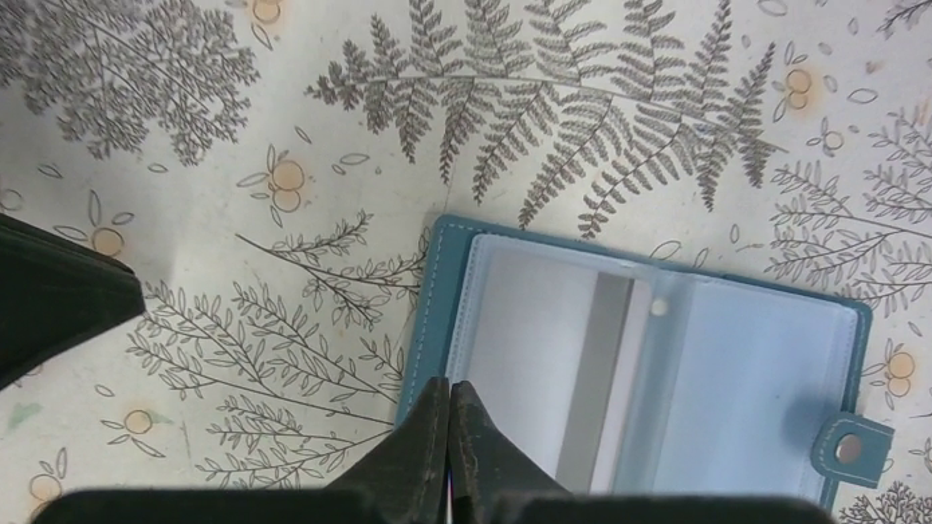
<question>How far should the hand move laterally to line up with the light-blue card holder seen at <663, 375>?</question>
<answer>Right 73 mm.</answer>
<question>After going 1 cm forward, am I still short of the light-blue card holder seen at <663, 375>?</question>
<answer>Yes.</answer>
